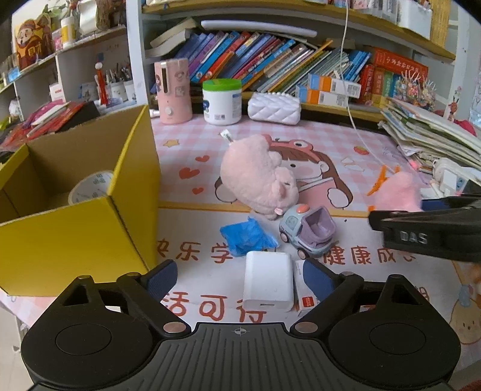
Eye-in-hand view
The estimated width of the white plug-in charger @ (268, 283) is 4.3 cm.
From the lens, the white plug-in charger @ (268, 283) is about 18.7 cm away.
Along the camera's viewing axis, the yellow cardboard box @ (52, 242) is 12.9 cm out.
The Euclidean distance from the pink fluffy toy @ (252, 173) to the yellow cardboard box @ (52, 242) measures 21.6 cm.
